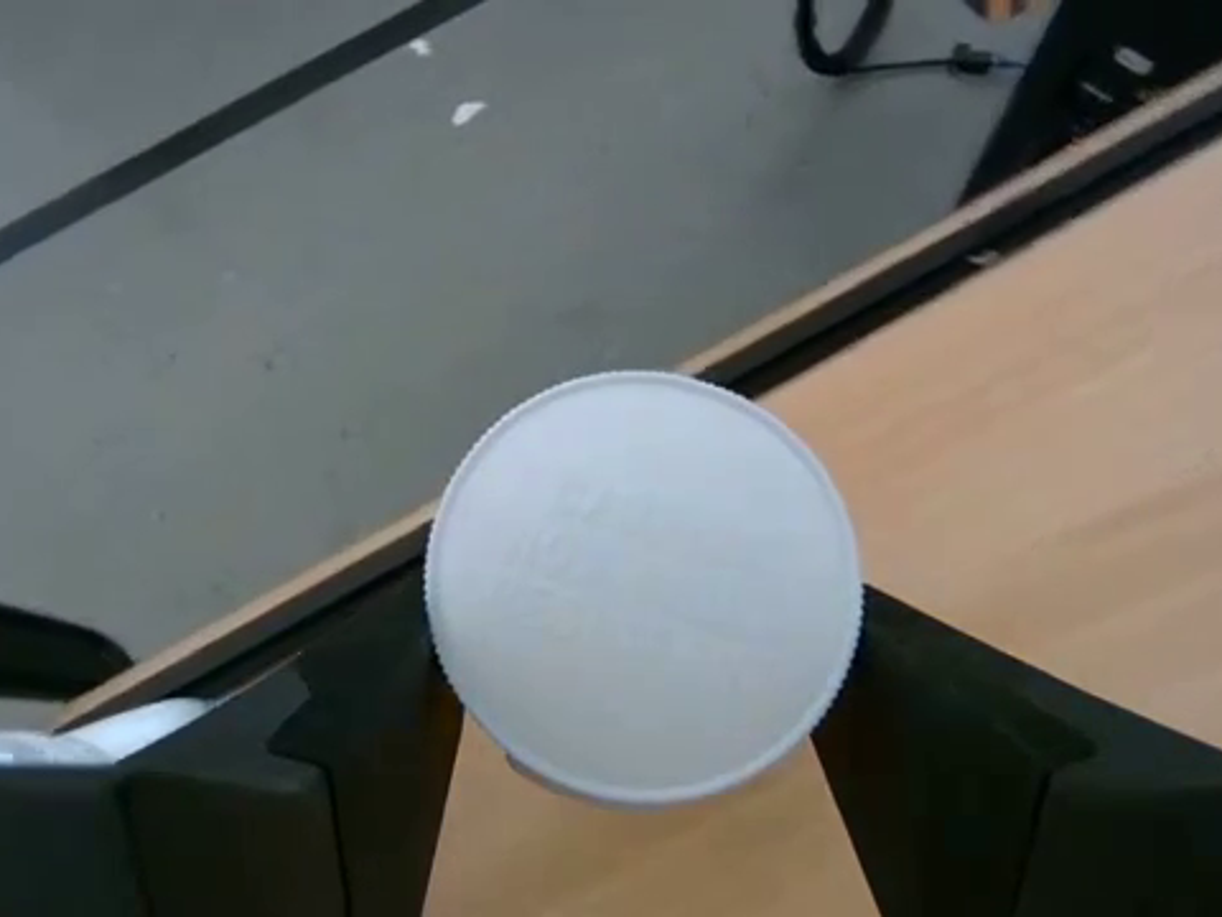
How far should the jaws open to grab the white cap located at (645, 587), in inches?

That'd be about 1.7 inches.

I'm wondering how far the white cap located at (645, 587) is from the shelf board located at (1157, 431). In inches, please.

It's about 5.2 inches.

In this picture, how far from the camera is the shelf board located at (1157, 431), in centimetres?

Estimated at 15.6 centimetres.

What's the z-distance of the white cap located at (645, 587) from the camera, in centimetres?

About 8.1 centimetres from the camera.

